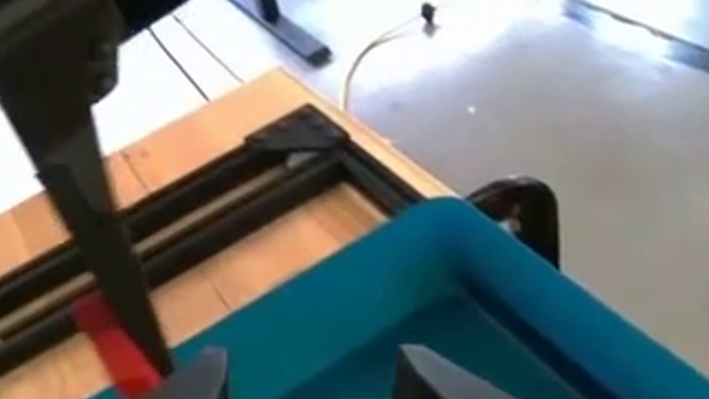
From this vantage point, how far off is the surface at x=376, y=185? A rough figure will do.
49 centimetres
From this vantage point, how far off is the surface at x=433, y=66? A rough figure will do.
224 centimetres
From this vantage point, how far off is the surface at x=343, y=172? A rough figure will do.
51 centimetres
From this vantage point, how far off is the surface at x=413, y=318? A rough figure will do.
41 centimetres
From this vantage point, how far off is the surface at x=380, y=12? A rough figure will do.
255 centimetres
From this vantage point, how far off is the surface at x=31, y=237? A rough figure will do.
53 centimetres
